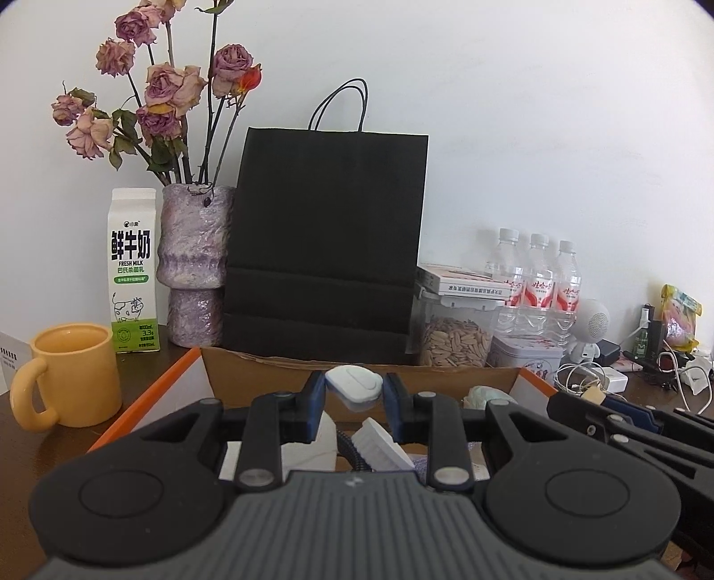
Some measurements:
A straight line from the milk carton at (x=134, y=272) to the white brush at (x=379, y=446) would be 40.0cm long.
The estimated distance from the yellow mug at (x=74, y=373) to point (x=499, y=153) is 65.8cm.
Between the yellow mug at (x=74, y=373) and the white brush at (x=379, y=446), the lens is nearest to the white brush.
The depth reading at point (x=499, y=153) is 50.2cm.
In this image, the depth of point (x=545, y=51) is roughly 45.8cm.
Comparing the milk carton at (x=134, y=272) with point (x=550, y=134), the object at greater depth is point (x=550, y=134).
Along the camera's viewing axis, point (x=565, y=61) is 45.9cm out.
